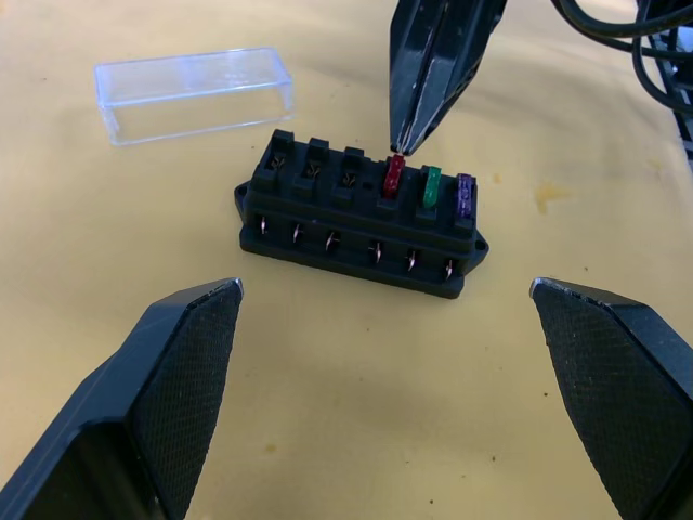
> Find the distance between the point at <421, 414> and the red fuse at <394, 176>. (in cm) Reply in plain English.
Measured point to point, the point at <421, 414> and the red fuse at <394, 176> are 9.3 cm apart.
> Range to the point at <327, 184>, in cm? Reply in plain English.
As far as I can tell, the point at <327, 184> is 17.8 cm from the camera.
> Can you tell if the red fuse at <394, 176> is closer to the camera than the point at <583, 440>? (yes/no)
No.
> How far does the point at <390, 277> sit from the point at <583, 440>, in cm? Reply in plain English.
From the point at <583, 440> to the point at <390, 277> it is 10.8 cm.
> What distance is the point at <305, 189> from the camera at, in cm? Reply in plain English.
The point at <305, 189> lies at roughly 17.0 cm from the camera.
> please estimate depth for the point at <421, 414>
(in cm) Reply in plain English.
Looking through the camera, the point at <421, 414> is about 15.3 cm away.
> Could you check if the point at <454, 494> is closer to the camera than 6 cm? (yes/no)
No.
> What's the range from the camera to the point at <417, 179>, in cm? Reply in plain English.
The camera sees the point at <417, 179> at a depth of 18.4 cm.
